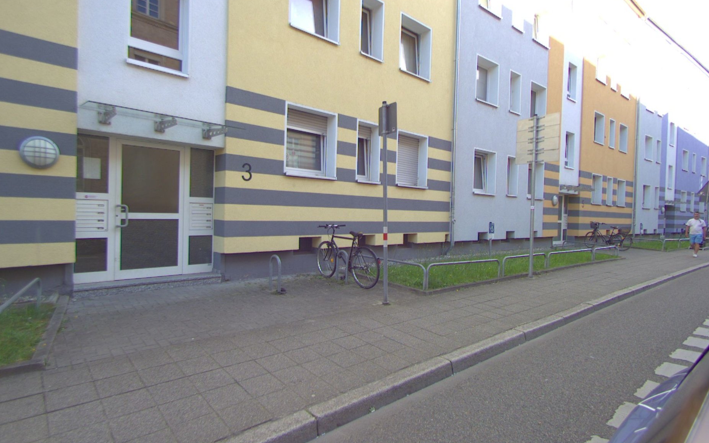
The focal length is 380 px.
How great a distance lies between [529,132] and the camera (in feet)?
28.8

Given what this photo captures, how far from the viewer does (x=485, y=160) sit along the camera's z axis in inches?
504

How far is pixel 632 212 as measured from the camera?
831 inches

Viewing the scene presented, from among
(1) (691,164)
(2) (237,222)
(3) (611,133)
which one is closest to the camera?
(2) (237,222)

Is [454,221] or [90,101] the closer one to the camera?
[90,101]

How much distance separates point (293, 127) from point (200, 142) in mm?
2015

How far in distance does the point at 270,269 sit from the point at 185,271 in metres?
1.58

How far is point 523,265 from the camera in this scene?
956cm

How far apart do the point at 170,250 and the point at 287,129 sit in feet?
10.6

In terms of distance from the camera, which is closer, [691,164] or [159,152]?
[159,152]

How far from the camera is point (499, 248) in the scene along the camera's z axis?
13.0 m

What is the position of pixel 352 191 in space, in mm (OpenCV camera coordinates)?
(-45, -640, 8451)

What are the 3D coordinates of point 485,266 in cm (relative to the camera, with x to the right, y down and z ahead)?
(297, 98, 875)

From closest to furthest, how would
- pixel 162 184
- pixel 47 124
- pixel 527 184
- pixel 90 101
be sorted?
pixel 47 124, pixel 90 101, pixel 162 184, pixel 527 184

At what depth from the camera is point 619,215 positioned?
1979cm

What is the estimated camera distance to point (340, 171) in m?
8.14

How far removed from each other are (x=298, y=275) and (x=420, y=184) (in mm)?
4633

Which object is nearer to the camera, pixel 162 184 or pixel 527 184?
pixel 162 184

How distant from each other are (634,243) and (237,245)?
18.7 m

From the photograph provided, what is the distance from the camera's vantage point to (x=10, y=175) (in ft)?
14.9

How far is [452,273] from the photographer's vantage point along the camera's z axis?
7.73 metres

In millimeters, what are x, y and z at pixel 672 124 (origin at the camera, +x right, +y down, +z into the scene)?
(20145, -5883, 24603)

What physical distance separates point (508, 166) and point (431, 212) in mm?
4192
